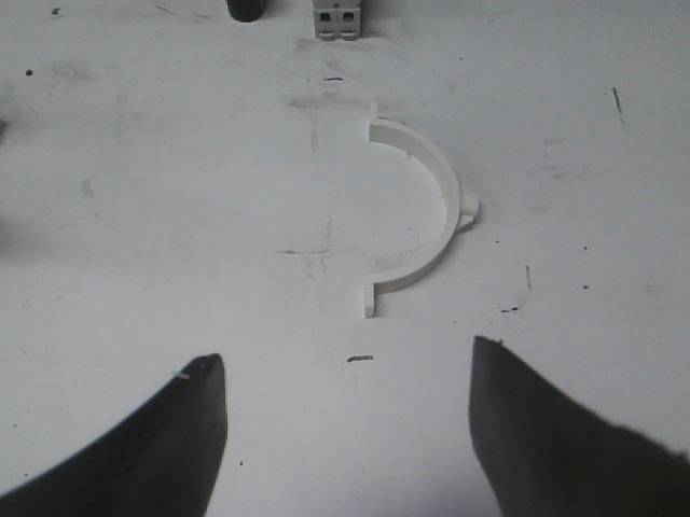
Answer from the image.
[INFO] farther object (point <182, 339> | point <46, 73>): point <46, 73>
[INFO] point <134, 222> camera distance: 359 millimetres
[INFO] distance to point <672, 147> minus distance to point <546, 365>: 63 millimetres
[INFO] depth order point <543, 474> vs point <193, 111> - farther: point <193, 111>
